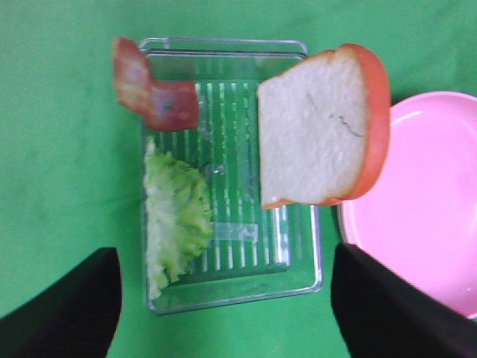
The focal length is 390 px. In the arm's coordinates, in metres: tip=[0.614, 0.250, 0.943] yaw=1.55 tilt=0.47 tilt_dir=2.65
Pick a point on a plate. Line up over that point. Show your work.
Plate: pixel (416, 221)
Going straight down, the gripper lands at: (164, 221)
Gap right in the image ≈ 0.237 m
Gap up in the image ≈ 0.000 m
Image right, in the arm's axes = (cos(yaw), sin(yaw)) = (cos(1.55), sin(1.55)) = (0.021, 1.000)
Image up, in the arm's axes = (-sin(yaw), cos(yaw)) = (-1.000, 0.021)
Move = gap right × image right + gap up × image up = 0.237 × (0.021, 1.000) + 0.000 × (-1.000, 0.021) = (0.005, 0.237) m
New position = tip + move = (0.614, 0.250) + (0.005, 0.237) = (0.619, 0.487) m
Length of the move = √(0.005² + 0.237²) = 0.237 m
Lined up before moving (within 0.02 m)? 0.237 ≥ 0.02, so no
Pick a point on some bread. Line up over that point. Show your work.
Bread: pixel (325, 110)
Going straight down, the gripper lands at: (164, 221)
Gap right in the image ≈ 0.095 m
Gap up in the image ≈ 0.080 m
Image right, in the arm's axes = (cos(yaw), sin(yaw)) = (cos(1.55), sin(1.55)) = (0.021, 1.000)
Image up, in the arm's axes = (-sin(yaw), cos(yaw)) = (-1.000, 0.021)
Move = gap right × image right + gap up × image up = 0.095 × (0.021, 1.000) + 0.080 × (-1.000, 0.021) = (-0.078, 0.097) m
New position = tip + move = (0.614, 0.250) + (-0.078, 0.097) = (0.536, 0.347) m
Length of the move = √((-0.078)² + 0.097²) = 0.124 m
Lined up before moving (within 0.02 m)? 0.124 ≥ 0.02, so no
